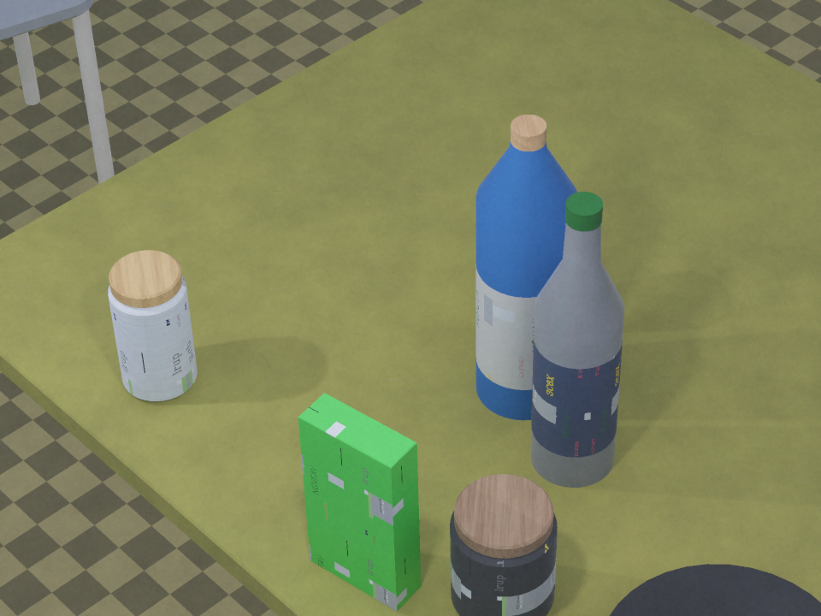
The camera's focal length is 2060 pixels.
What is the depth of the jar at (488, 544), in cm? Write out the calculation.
Real size ~ 8.6 cm
Edges: (450, 544), (556, 544)
Apparent size = 556 - 450 = 106 px
Depth = focal length * real size / apparent size = 2060 * 8.6 / 106 = 167.1 cm
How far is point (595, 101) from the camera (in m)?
2.251
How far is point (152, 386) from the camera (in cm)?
191.0
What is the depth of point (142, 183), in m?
2.165
